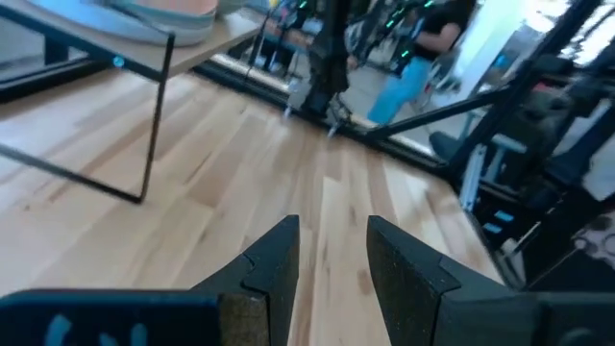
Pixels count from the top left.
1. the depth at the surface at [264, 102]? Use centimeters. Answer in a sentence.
The range from the camera to the surface at [264, 102] is 69.4 cm.
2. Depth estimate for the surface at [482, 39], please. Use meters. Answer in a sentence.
From the lens, the surface at [482, 39] is about 3.326 m away.
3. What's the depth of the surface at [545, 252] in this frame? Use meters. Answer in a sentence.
The surface at [545, 252] is at a depth of 2.042 m.
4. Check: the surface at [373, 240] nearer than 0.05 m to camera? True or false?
false
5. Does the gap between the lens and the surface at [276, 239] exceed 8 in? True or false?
false
